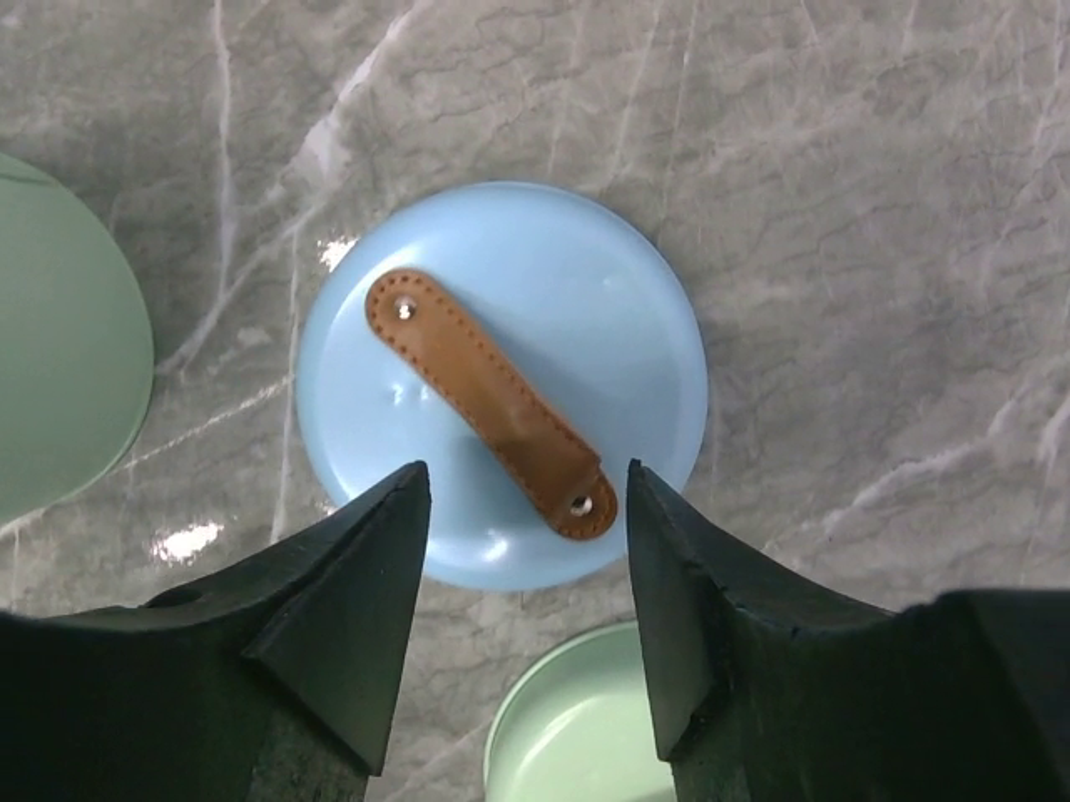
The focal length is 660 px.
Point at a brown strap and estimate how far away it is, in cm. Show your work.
Pixel: (413, 316)
Edge pixels: (380, 277), (607, 527)
Apparent size = √((607 − 380)² + (527 − 277)²) = 338 px
True size ≈ 8.2 cm
Distance = focal length × true size / apparent size = 660 × 8.2 / 338 = 16.0 cm
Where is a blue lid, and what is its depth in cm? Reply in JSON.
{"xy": [562, 283], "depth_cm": 15.6}
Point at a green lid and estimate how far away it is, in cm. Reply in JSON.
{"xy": [76, 335], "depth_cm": 15.9}
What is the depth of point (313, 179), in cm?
17.6
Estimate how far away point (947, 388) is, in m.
0.183
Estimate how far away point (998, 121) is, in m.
0.168
